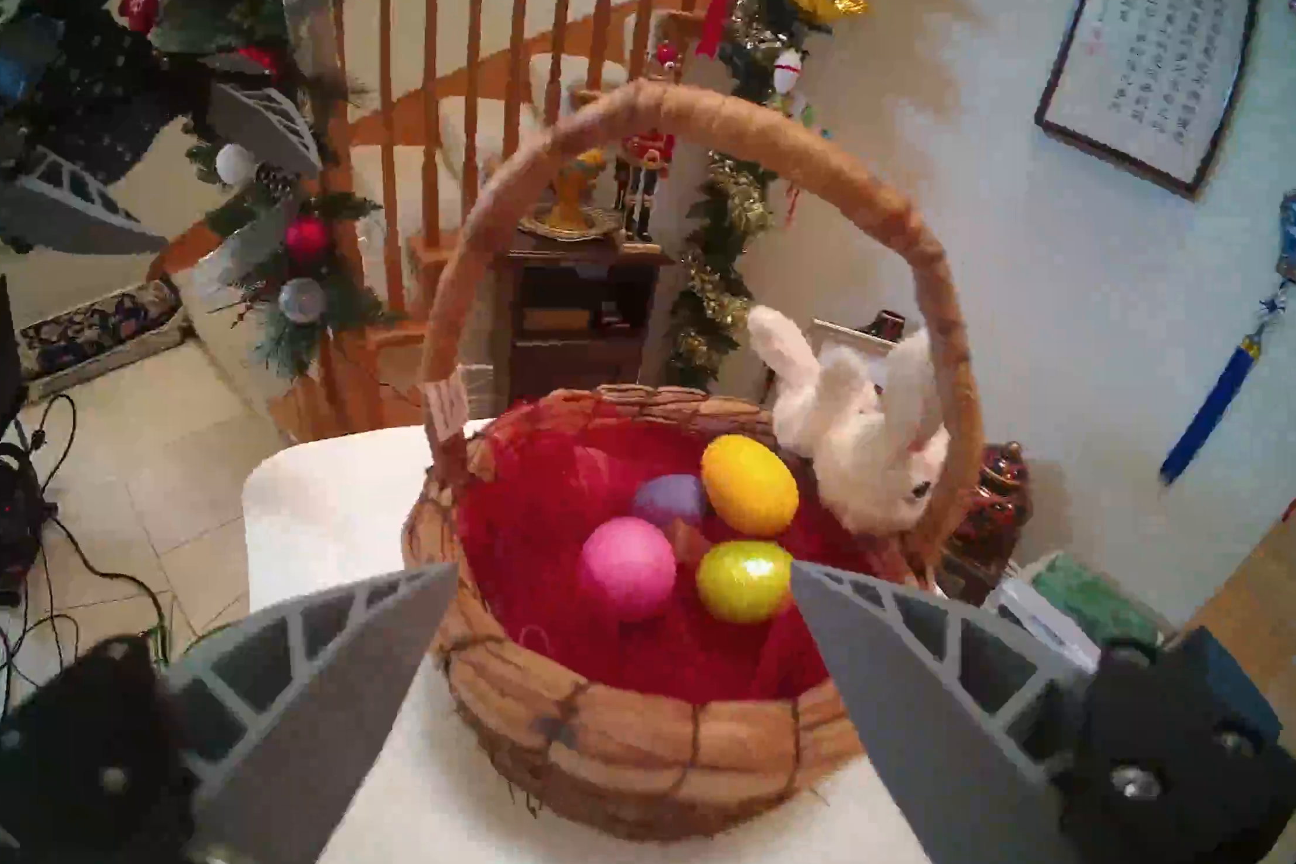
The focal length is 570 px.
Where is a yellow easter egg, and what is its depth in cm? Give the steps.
Position in the image: (751, 488)
Endpoints: (707, 445), (788, 525)
Size in the image = √((788 - 707)² + (525 - 445)²) = 114 px
Physical size ≈ 5.4 cm
Distance from the camera = focal length × physical size / size in the image = 570 × 5.4 / 114 = 27.0 cm
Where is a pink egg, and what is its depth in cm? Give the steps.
Position in the image: (627, 560)
Endpoints: (597, 528), (663, 603)
Size in the image = √((663 - 597)² + (603 - 528)²) = 100 px
Physical size ≈ 3.9 cm
Distance from the camera = focal length × physical size / size in the image = 570 × 3.9 / 100 = 22.2 cm
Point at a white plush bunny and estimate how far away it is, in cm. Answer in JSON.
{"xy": [875, 448], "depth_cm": 24.7}
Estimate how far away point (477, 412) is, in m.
1.554
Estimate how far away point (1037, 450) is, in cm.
122.4
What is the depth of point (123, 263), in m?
1.767
